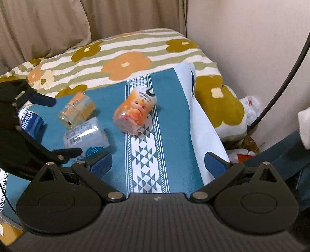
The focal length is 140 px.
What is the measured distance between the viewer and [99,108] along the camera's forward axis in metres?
0.334

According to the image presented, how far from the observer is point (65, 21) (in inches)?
34.42

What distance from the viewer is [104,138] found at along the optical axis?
0.780 feet

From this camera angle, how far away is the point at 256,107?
0.603 metres

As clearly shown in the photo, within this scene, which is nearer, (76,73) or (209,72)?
(209,72)

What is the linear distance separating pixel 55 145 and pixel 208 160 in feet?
1.074

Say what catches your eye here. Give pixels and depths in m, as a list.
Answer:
- orange cup (134, 112): 0.249 m

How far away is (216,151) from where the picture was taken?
19.2 centimetres

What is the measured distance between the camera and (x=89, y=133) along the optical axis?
224mm

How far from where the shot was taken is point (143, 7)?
1025mm

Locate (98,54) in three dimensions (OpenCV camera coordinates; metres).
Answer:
(-0.414, -0.466, 0.880)

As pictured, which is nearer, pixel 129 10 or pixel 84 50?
pixel 84 50

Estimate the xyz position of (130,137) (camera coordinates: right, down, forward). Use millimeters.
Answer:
(-53, 34, 280)

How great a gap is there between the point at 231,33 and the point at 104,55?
80.6 cm

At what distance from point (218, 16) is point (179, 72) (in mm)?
656

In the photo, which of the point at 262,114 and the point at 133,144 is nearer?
the point at 133,144

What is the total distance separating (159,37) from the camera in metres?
0.970

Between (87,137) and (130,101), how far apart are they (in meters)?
0.100
